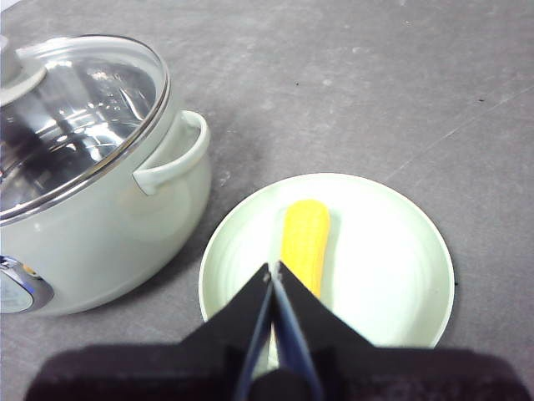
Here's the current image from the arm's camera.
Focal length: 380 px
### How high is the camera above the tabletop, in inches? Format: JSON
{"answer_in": 11.6}

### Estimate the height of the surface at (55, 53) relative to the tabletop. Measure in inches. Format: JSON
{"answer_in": 5.4}

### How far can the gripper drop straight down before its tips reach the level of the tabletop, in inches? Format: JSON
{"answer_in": 6.9}

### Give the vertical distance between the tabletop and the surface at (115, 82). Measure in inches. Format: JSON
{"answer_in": 4.2}

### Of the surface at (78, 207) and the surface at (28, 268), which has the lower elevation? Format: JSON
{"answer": "surface at (28, 268)"}

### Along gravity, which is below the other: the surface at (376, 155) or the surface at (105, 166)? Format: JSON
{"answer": "surface at (376, 155)"}

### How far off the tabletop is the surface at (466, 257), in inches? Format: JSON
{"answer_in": 0.0}

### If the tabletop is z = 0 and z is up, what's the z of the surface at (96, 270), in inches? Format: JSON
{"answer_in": 2.8}

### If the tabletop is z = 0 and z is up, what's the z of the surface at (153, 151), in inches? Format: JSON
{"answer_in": 4.8}

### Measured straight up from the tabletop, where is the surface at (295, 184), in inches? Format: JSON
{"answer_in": 0.8}

